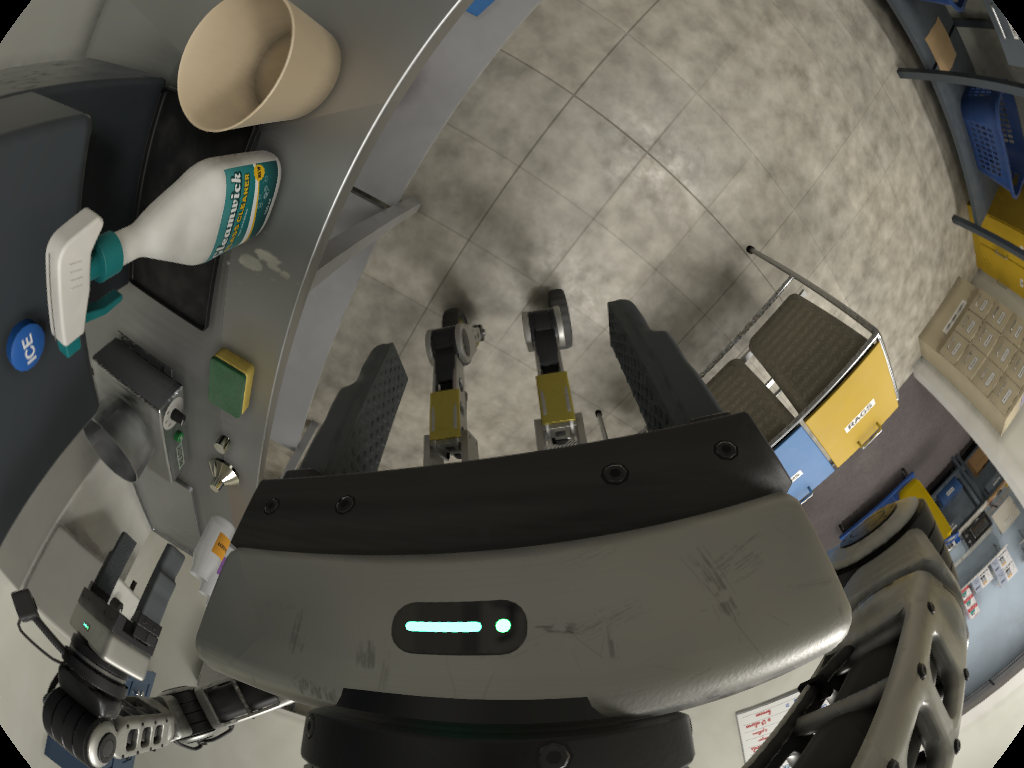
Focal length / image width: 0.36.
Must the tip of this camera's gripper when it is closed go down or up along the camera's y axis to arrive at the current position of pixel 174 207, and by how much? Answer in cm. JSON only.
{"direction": "up", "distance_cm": 11.9}

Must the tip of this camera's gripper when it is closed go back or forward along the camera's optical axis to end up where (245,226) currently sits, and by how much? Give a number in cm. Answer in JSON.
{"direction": "forward", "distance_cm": 13.3}

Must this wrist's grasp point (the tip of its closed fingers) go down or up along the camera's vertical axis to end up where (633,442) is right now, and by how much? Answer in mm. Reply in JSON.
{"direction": "down", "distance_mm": 28}

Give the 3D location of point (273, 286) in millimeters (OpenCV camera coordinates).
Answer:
(-290, -119, 377)

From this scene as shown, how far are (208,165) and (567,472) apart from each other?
358 mm

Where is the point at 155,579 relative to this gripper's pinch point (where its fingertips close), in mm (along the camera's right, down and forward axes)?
(-290, 179, 21)

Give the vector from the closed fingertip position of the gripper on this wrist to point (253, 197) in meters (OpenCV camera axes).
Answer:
(-0.248, -0.164, 0.116)

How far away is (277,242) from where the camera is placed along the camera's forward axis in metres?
0.346

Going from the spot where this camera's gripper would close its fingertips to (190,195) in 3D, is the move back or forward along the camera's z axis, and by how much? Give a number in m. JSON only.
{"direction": "forward", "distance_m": 0.037}

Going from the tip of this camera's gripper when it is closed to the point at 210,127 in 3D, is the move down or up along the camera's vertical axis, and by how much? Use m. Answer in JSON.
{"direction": "up", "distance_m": 0.195}

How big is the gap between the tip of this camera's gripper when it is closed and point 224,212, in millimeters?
296

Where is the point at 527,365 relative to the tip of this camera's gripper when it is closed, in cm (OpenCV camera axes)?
(6.6, -5.7, 133.3)

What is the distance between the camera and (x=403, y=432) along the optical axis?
1695 mm

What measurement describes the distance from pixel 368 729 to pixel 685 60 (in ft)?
4.805

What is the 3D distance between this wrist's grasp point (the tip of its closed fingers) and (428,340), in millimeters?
747

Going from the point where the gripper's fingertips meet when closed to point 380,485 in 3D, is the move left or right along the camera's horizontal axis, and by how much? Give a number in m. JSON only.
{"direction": "left", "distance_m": 0.021}

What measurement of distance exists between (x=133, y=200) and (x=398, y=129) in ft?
2.384

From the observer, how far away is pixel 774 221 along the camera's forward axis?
109.7 centimetres

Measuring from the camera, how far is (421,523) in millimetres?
58

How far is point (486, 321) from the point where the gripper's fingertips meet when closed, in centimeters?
124.3
